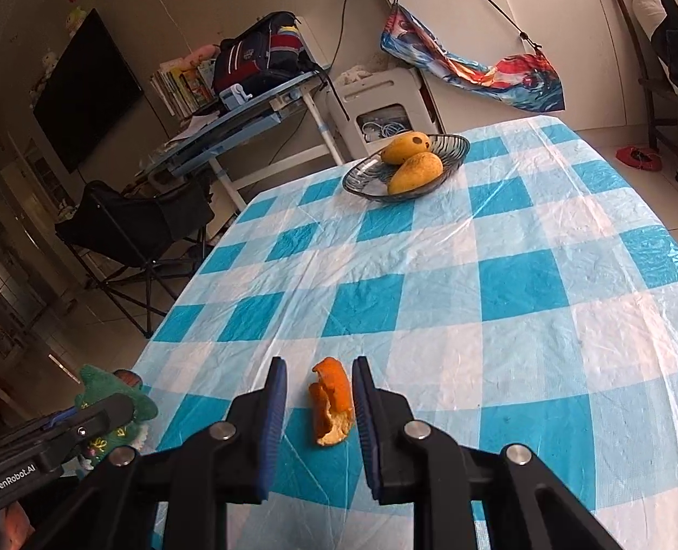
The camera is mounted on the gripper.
Q: please estimate depth for the point at (136, 348)
A) 0.214 m
B) 1.298 m
C) 0.712 m
D) 0.391 m
A: B
Q: Which has the lower depth value, the point at (243, 363) or the point at (65, 146)?
A) the point at (65, 146)
B) the point at (243, 363)
A: B
Q: How much distance separates the camera from the point at (361, 166)?
A) 0.407 m
B) 0.272 m
A: A
Q: What is the distance between the point at (136, 348) and the point at (238, 279), measured point to point?
A) 1.295 m
B) 2.261 m
A: A
Q: does the point at (532, 113) exceed 0.4 m in distance from the camera
A) No
B) Yes
A: B
Q: What is the distance between the camera and the point at (238, 279)?
A) 0.167 m
B) 0.349 m
C) 0.080 m
A: B
Q: how far away is the point at (219, 127) from the camera in this shot
A) 1.076 m
B) 0.631 m
A: A
